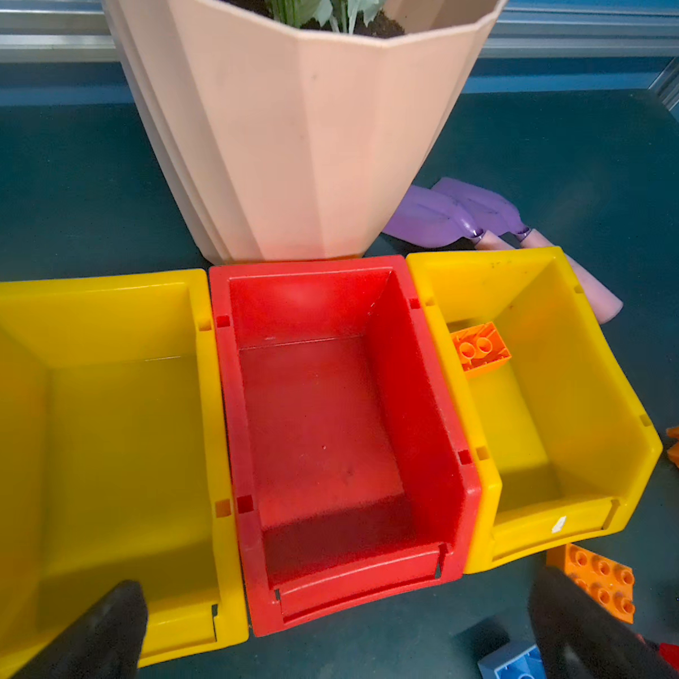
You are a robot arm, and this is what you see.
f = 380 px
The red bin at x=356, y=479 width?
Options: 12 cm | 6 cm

12 cm

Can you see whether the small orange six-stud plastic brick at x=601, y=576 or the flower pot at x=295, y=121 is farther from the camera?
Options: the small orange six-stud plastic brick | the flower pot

the small orange six-stud plastic brick

